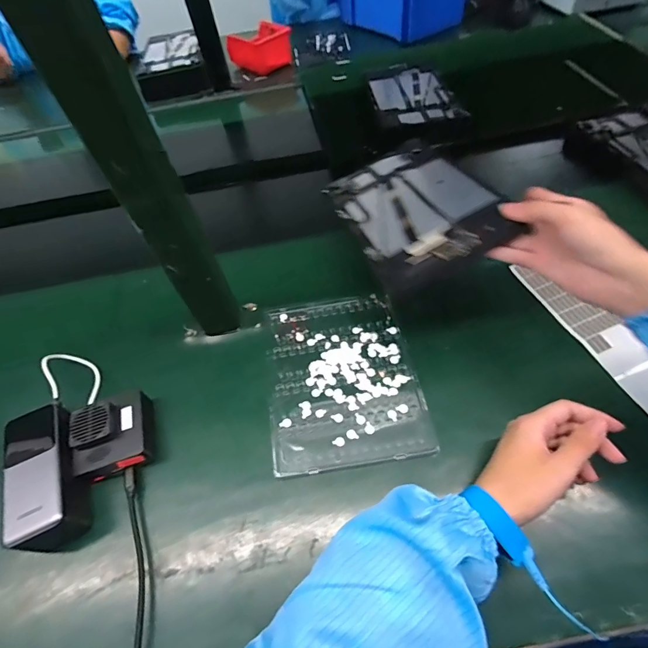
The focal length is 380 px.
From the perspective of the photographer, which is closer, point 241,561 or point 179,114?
point 241,561

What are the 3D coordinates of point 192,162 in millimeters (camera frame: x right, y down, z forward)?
(-347, -424, 1010)

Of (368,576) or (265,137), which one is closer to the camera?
(368,576)

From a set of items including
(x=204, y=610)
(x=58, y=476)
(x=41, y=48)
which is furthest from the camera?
(x=58, y=476)

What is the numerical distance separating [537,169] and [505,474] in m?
0.638

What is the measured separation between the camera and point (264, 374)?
1.490 feet

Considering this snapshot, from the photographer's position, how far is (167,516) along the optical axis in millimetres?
380

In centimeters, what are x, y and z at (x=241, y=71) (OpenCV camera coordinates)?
(-20.7, -63.8, 96.8)

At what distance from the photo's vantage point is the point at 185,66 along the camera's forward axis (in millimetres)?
893

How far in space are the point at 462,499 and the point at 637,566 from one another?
0.166m

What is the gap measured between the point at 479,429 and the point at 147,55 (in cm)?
112.6

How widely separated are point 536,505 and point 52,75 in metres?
0.457

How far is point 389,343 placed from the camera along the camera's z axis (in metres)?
0.465

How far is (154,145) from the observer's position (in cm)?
31.6

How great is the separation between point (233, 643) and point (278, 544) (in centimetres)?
7.7

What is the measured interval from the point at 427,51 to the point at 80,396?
3.135ft

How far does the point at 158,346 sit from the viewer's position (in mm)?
498

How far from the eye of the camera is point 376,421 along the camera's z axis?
1.346 ft

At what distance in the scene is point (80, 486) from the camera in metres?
0.388

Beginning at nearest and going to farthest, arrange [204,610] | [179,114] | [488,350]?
[204,610] < [488,350] < [179,114]

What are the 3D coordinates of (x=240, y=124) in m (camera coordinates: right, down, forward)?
(-0.216, -0.517, 0.993)

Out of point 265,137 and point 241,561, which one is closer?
point 241,561

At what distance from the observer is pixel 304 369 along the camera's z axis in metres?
0.456
